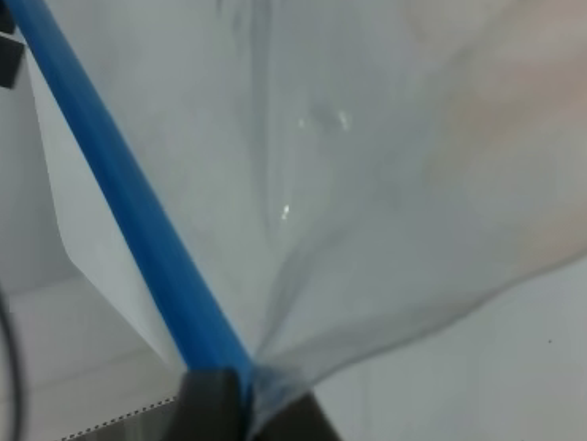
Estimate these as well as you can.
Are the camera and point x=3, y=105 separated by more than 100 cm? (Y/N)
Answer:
N.
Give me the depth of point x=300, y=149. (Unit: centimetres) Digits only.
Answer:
29.8
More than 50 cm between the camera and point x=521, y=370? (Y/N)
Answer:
N.
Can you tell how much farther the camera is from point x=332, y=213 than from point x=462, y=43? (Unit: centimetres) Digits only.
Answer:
4.7
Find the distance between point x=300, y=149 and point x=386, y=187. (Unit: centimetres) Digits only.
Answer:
3.5
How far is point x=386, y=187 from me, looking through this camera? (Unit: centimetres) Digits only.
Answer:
27.6
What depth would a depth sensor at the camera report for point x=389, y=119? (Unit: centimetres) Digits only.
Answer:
27.1
